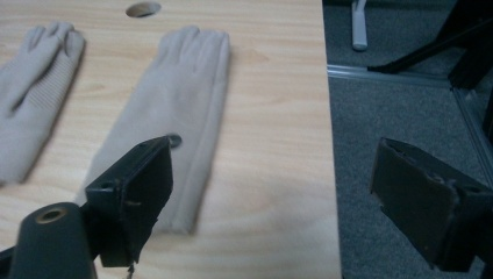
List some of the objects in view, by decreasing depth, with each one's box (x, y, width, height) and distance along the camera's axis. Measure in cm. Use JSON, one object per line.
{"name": "beige glove", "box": [0, 22, 85, 161], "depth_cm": 24.4}
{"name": "beige glove", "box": [84, 27, 145, 206], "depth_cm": 22.5}

